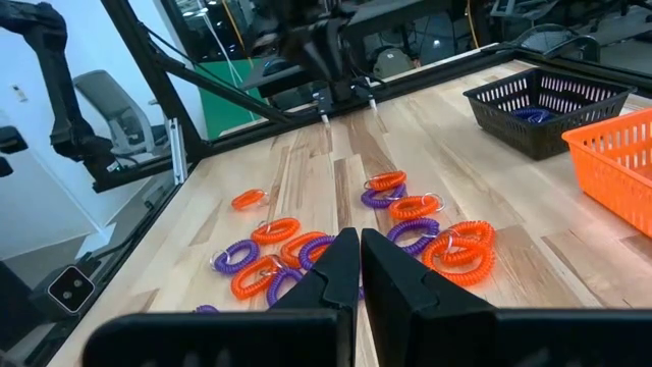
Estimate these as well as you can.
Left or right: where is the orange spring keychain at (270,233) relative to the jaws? left
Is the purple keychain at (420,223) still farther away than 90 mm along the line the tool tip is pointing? yes
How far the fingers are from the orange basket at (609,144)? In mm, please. about 309 mm
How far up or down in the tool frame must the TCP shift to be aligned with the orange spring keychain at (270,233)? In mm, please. down: 144 mm
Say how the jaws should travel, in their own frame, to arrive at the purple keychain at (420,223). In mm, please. right: 80 mm / down: 96 mm / forward: 199 mm
